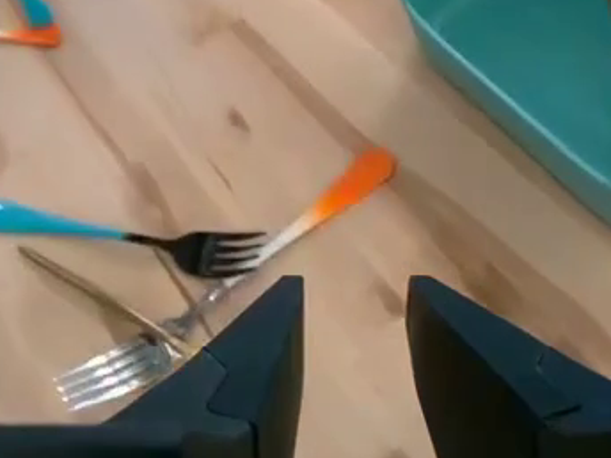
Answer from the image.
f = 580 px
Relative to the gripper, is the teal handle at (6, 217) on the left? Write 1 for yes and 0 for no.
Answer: 1
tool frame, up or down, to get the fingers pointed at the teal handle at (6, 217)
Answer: down
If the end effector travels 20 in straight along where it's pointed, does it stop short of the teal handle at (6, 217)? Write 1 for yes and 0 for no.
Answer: 0
